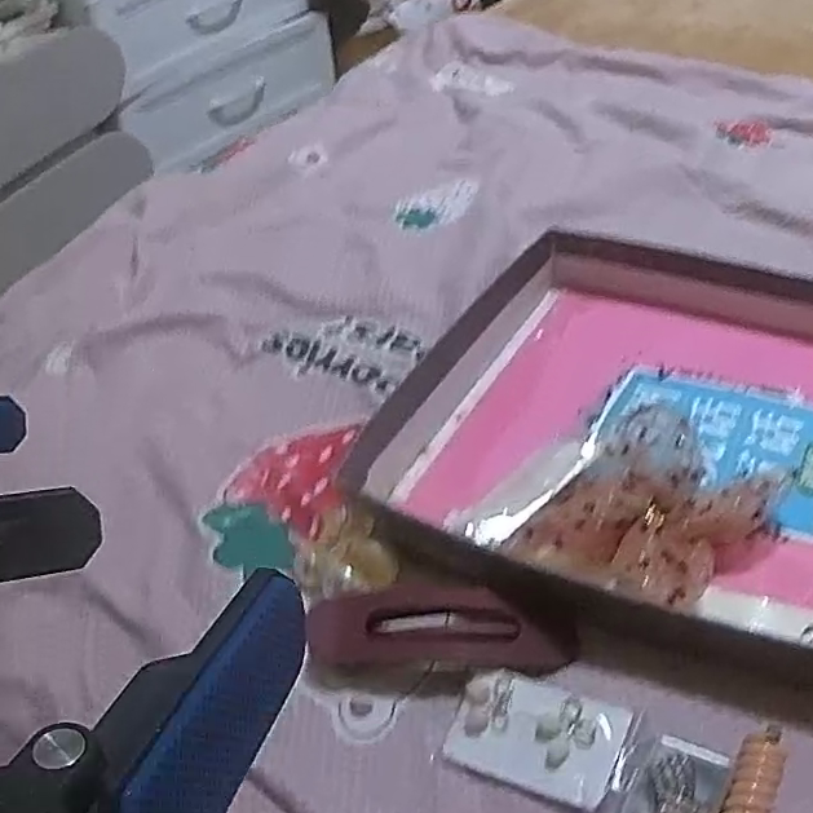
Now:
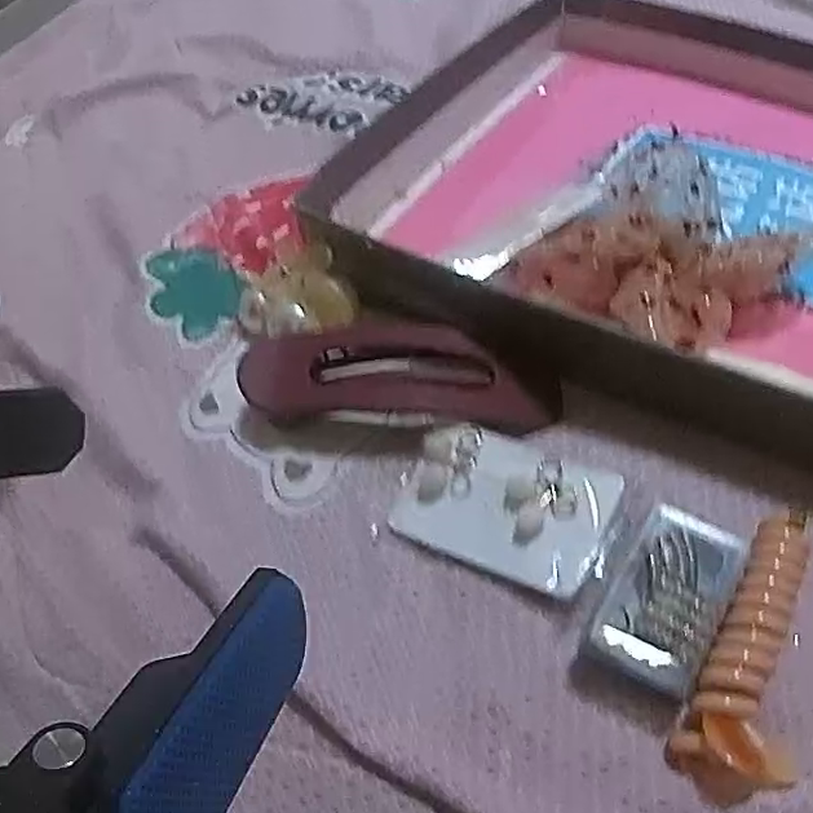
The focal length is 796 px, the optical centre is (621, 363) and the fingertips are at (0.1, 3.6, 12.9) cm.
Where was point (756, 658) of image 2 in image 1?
out of view
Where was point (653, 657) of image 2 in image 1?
out of view
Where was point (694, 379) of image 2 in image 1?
[686, 626]
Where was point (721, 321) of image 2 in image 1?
[707, 567]
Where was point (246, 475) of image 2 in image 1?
[317, 712]
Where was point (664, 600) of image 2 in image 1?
[668, 809]
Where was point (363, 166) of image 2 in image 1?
[390, 433]
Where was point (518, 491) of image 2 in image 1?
[547, 726]
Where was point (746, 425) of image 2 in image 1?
[732, 654]
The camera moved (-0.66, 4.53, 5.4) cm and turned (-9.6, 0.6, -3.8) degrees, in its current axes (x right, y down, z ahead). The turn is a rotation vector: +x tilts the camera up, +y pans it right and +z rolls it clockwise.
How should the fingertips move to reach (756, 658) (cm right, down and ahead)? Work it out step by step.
Same point in image 1: out of view, so can't triangulate
Depth by eye ≈ 19.5 cm
Right of the camera ≈ 3.5 cm
Down from the camera ≈ 7.7 cm
From the fingertips = (right, down, depth) - fingertips = (3.5, 7.7, 19.5) - (0.1, 3.6, 12.9) = (3.4, 4.1, 6.6) cm
Between the fingers? no
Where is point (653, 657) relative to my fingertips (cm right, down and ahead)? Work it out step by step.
Same point in image 1: out of view, so can't triangulate
Depth by eye ≈ 19.6 cm
Right of the camera ≈ 0.8 cm
Down from the camera ≈ 7.6 cm
From the fingertips = (right, down, depth) - fingertips = (0.8, 7.6, 19.6) - (0.1, 3.6, 12.9) = (0.7, 4.0, 6.7) cm
Between the fingers? no
